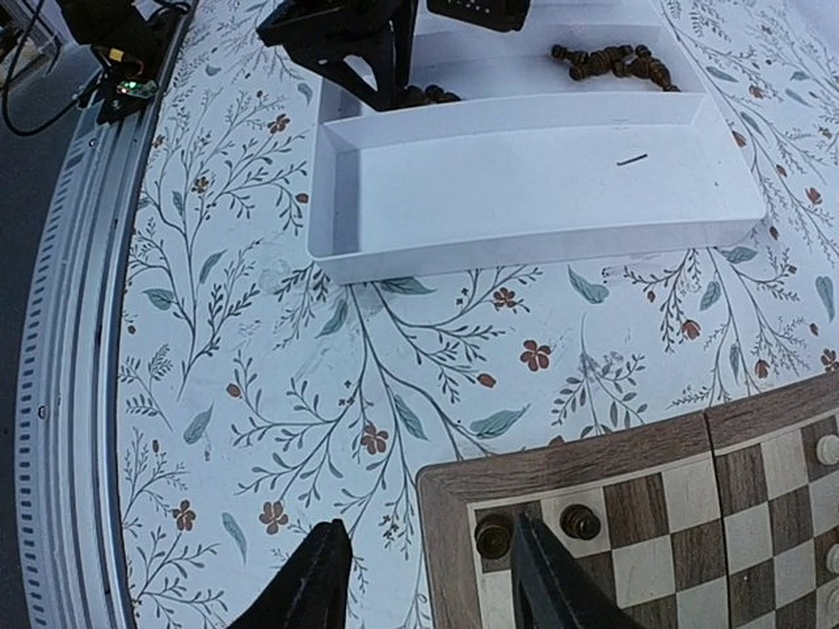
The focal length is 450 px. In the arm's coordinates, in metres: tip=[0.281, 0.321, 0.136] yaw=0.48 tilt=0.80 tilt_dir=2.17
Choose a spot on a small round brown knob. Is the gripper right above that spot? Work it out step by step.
Small round brown knob: at (493, 531)
Going straight down, the gripper lands at: (454, 505)
Error right in the image ≈ 0.017 m
Error up in the image ≈ -0.012 m
Image right, in the arm's axes = (cos(yaw), sin(yaw)) = (cos(0.48), sin(0.48)) = (0.887, 0.462)
Image up, in the arm's axes = (-sin(yaw), cos(yaw)) = (-0.462, 0.887)
Move = error right × image right + error up × image up = 0.017 × (0.887, 0.462) + (-0.012) × (-0.462, 0.887) = (0.021, -0.003) m
New position = tip + move = (0.281, 0.321) + (0.021, -0.003) = (0.302, 0.318) m
Length of the move = √(0.021² + (-0.003)²) = 0.021 m
Lined up (within 0.02 m)? 0.021 ≥ 0.02, so no
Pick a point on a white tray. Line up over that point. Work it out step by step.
White tray: at (505, 176)
Going straight down, the gripper lands at: (454, 505)
Error right in the image ≈ 0.039 m
Error up in the image ≈ 0.188 m
Image right, in the arm's axes = (cos(yaw), sin(yaw)) = (cos(0.48), sin(0.48)) = (0.887, 0.462)
Image up, in the arm's axes = (-sin(yaw), cos(yaw)) = (-0.462, 0.887)
Move = error right × image right + error up × image up = 0.039 × (0.887, 0.462) + 0.188 × (-0.462, 0.887) = (-0.052, 0.185) m
New position = tip + move = (0.281, 0.321) + (-0.052, 0.185) = (0.229, 0.506) m
Length of the move = √((-0.052)² + 0.185²) = 0.192 m
Lined up already (within 0.02 m)? 0.192 ≥ 0.02, so no
